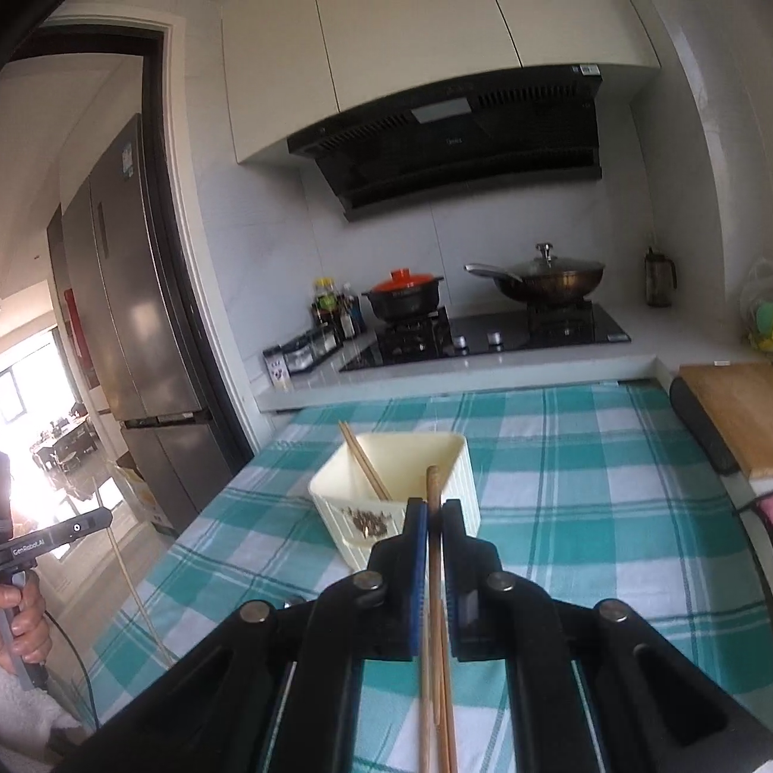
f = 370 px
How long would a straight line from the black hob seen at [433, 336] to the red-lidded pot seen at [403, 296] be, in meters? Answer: 0.144 meters.
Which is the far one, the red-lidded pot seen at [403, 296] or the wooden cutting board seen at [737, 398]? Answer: The red-lidded pot.
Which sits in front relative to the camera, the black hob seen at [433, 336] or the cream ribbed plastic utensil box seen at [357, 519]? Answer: The cream ribbed plastic utensil box.
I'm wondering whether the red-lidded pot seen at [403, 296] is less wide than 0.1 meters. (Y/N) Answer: N.
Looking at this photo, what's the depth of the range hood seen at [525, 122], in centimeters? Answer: 78.9 centimeters.
